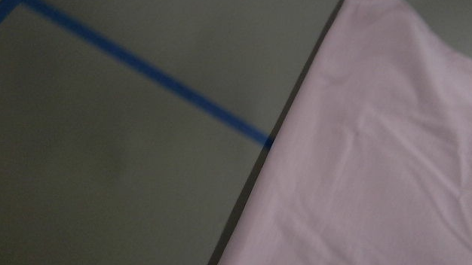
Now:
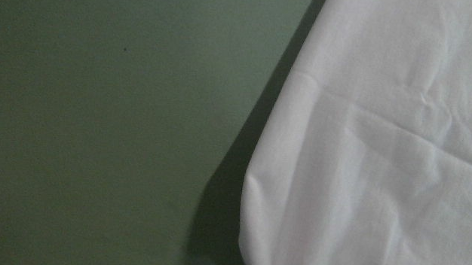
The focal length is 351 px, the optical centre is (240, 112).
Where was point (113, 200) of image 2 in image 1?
out of view
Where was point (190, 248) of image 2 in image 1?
out of view
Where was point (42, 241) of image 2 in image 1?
out of view
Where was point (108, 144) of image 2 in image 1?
out of view
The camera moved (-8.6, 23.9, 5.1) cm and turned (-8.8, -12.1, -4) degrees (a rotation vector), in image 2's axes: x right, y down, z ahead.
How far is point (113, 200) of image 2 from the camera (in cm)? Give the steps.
Match in image 1: out of view, so can't triangulate
Depth ≈ 17.1 cm
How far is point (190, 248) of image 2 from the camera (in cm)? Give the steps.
Match in image 1: out of view, so can't triangulate
Depth ≈ 17.3 cm
